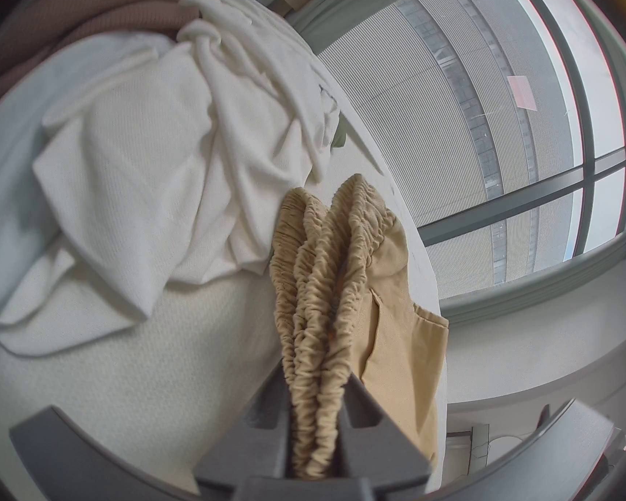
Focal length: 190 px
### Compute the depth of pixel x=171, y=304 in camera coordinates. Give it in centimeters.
It's roughly 5.9 centimeters from the lens.

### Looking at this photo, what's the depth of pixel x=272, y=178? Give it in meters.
It's 0.084 meters away.

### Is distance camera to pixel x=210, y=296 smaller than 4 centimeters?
No.

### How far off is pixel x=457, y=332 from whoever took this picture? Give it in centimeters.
151.6 centimeters from the camera.

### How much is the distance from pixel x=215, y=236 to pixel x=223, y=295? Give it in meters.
0.028 meters

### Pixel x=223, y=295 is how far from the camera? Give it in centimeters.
7.8 centimeters.

